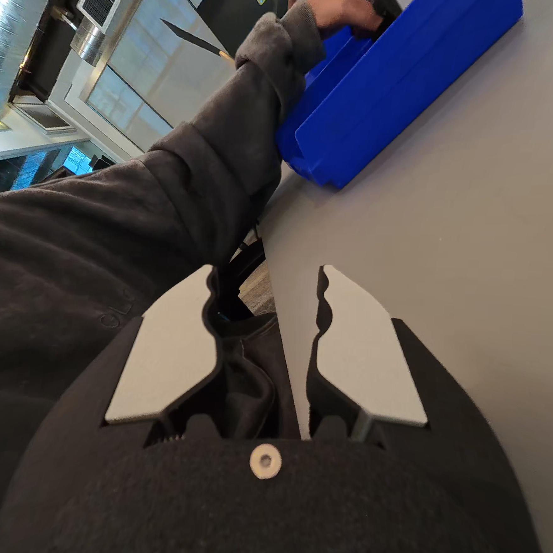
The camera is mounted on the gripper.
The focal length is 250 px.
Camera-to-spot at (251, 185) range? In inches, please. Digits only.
16.8
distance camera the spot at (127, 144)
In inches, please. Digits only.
178.5
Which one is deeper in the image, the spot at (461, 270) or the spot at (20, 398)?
spot at (20, 398)
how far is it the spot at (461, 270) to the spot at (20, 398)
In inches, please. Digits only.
14.2
